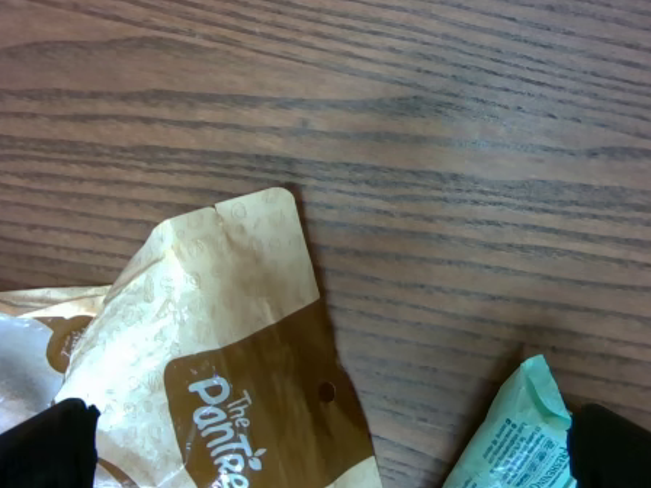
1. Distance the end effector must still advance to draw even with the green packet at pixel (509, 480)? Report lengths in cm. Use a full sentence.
The gripper's remaining advance to be level with the green packet at pixel (509, 480) is 4.0 cm.
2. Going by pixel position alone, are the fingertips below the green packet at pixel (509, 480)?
No.
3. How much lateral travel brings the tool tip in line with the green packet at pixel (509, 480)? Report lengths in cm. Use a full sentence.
The arm's lateral step to align the jaws with the green packet at pixel (509, 480) is 5.5 cm right.
